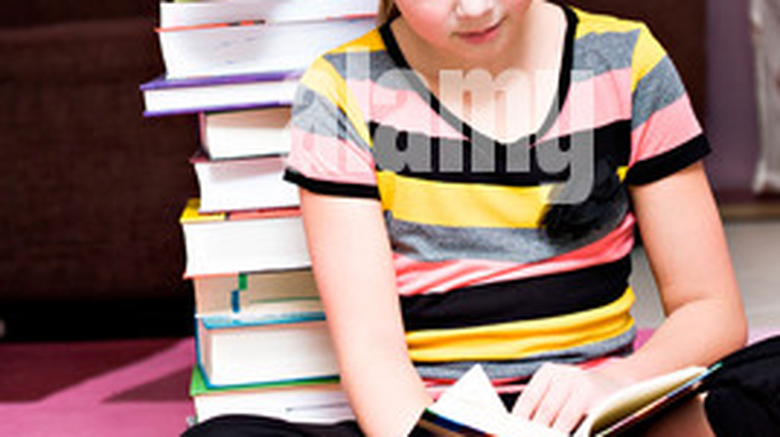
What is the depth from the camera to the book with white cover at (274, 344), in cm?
306.7
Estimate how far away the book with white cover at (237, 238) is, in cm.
307.1
